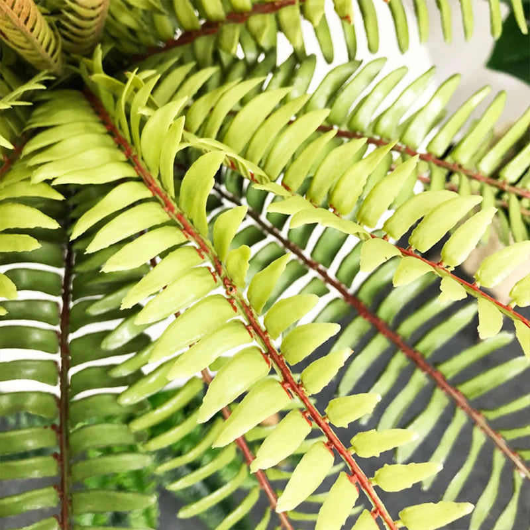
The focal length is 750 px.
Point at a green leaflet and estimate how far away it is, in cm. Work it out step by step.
Position in the image: (144, 248)
Edges: (101, 269), (181, 230)
Size in the image = sqrt((181 - 101)^2 + (269 - 230)^2) = 89 px
Real size ≈ 3.8 cm
Distance from the camera = focal length * real size / size in the image = 750 * 3.8 / 89 = 32.0 cm
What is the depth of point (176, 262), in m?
0.321
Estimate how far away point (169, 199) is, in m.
0.347
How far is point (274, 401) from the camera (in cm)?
29.3
